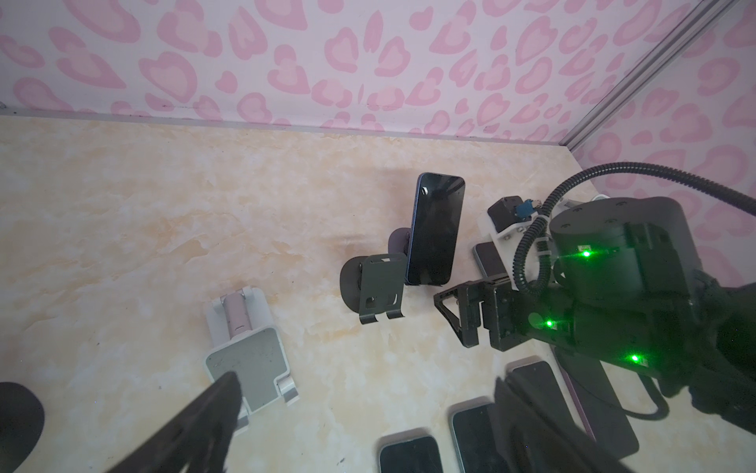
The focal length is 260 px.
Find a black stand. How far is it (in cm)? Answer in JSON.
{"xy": [371, 280], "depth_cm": 31.8}
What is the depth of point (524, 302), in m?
0.266
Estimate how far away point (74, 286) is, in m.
0.298
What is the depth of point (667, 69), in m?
0.548
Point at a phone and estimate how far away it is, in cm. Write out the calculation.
Pixel: (439, 194)
Endpoints: (426, 284), (442, 174)
Size in the image = √((442 - 426)² + (284 - 174)²) = 111 px
Physical size ≈ 14.6 cm
Distance from the camera = focal length × physical size / size in the image = 260 × 14.6 / 111 = 34.2 cm
